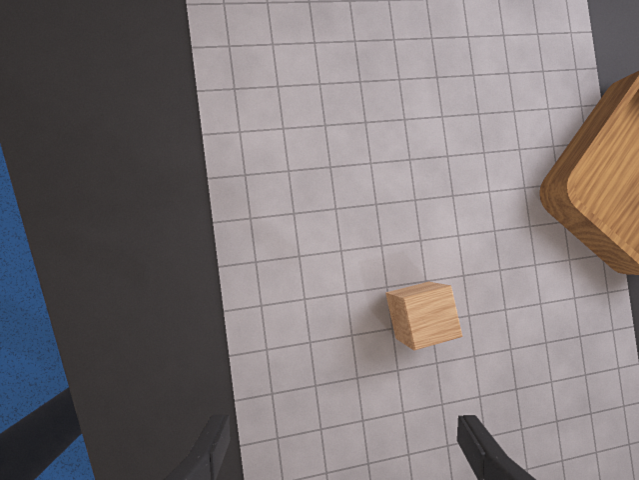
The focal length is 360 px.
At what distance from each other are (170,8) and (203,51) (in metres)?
0.041

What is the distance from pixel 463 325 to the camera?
0.300 meters

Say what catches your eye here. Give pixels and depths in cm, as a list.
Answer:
- cube [423, 315]: 25.5 cm

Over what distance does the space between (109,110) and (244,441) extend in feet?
0.873

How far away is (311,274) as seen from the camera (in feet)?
0.927

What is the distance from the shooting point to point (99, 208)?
0.263 m

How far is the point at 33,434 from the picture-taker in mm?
562

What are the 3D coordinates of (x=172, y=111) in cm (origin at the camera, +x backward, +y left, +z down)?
(-27.3, 11.2, -9.7)

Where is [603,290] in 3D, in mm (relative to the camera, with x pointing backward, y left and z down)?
(-321, -253, 45)

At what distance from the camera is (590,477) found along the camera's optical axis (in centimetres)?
31.2

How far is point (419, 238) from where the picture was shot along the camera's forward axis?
0.975ft

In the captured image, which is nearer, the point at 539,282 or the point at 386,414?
the point at 386,414

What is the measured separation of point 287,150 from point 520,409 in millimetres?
291

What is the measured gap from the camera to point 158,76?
273 mm

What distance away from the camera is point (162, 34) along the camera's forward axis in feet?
0.899

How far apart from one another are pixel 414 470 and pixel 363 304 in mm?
140

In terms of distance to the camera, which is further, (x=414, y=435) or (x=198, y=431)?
(x=414, y=435)

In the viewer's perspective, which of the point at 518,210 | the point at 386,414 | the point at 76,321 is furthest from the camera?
the point at 518,210
